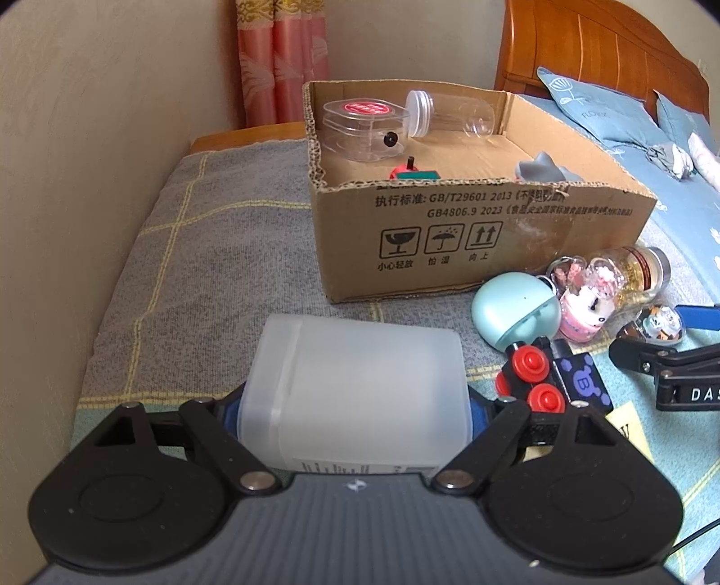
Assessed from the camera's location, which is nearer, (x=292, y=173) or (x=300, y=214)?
(x=300, y=214)

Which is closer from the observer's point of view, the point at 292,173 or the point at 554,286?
the point at 554,286

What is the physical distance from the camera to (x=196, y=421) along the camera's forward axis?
80mm

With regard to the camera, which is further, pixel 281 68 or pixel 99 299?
pixel 281 68

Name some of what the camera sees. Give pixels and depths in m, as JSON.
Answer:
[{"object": "frosted white container", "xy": [355, 383], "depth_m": 0.113}, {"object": "grey checked blanket", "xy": [216, 252], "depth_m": 0.222}, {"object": "cardboard box", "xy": [450, 234], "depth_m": 0.167}]

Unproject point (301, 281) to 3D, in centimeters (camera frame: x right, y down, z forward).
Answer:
(-3.3, -1.3, 20.5)

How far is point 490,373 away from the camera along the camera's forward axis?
6.68 inches

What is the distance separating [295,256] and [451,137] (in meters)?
0.250

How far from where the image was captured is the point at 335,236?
15.6cm

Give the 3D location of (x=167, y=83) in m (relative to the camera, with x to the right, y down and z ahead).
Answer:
(-0.220, -0.255, 0.284)

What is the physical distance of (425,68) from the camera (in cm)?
110.7

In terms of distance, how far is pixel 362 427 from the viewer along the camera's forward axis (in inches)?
4.05

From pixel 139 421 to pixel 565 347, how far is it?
18.7cm

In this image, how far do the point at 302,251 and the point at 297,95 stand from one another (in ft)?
1.802

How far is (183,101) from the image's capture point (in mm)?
340

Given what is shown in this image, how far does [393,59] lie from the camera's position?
1072 mm

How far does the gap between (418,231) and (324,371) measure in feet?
0.285

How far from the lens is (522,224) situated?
170 millimetres
